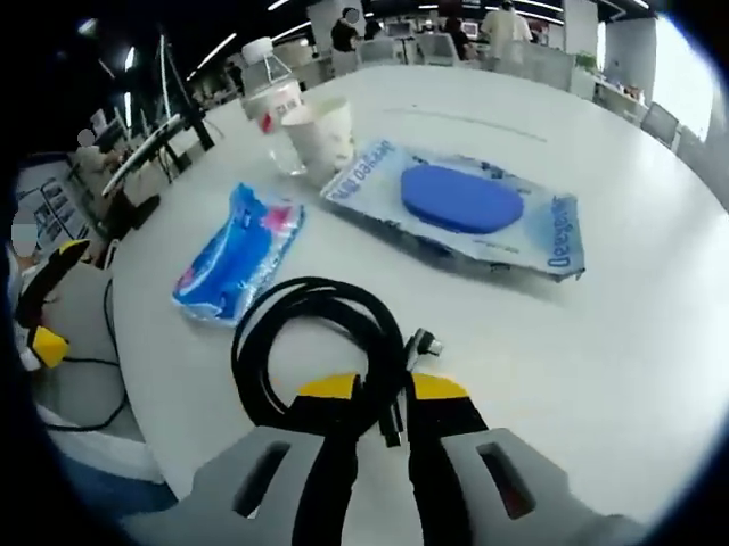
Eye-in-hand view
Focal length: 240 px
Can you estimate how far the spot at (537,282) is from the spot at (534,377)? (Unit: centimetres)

approximately 7 centimetres

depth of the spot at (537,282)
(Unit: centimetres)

approximately 14 centimetres

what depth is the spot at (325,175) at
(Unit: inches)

approximately 9 inches

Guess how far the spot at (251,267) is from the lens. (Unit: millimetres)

approximately 179 millimetres

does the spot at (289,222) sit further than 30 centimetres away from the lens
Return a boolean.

false

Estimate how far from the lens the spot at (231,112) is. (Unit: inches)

approximately 56 inches

